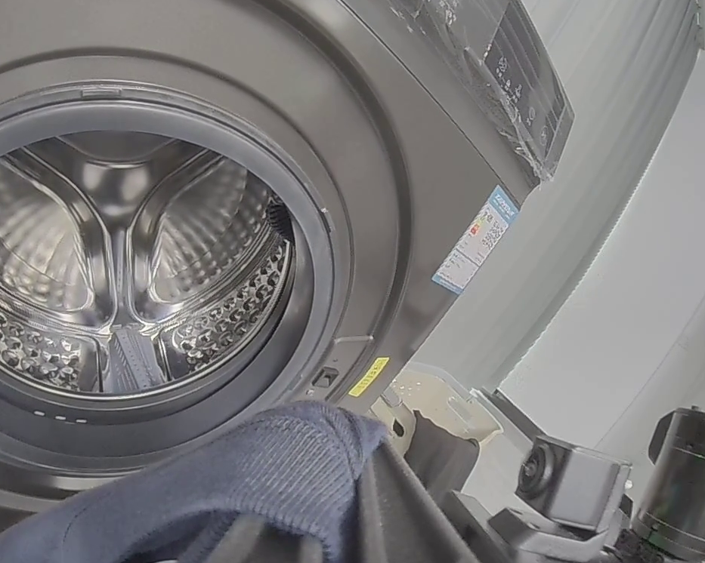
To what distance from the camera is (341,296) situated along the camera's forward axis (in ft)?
1.10

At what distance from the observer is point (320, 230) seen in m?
0.28

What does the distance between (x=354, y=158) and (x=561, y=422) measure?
242.7 cm

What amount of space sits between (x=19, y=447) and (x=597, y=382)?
2.53 m

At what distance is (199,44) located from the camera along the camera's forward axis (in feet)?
0.57

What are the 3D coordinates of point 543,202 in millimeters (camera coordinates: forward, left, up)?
(1562, -819, 319)

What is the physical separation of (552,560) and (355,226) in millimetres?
243

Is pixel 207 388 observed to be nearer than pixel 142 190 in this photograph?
Yes

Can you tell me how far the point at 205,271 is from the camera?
1.915 feet

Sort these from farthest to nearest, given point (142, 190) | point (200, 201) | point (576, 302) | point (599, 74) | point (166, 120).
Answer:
point (576, 302) → point (599, 74) → point (200, 201) → point (142, 190) → point (166, 120)

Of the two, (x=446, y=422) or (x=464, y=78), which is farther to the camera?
(x=446, y=422)

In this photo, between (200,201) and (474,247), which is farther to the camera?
(200,201)

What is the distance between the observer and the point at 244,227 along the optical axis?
1.896 feet

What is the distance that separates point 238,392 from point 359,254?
181 millimetres

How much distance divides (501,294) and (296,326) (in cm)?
165.0

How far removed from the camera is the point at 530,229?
63.87 inches

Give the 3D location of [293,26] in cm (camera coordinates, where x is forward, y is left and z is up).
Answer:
(18.8, 3.2, 14.1)

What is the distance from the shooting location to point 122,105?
0.16m

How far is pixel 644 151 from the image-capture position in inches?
75.91

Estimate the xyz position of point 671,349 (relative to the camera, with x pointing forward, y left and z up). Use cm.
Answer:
(186.3, -178.0, -43.0)

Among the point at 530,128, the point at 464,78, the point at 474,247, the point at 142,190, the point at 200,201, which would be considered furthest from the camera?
the point at 200,201

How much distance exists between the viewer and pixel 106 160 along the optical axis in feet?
1.34

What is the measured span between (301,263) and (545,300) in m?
2.18
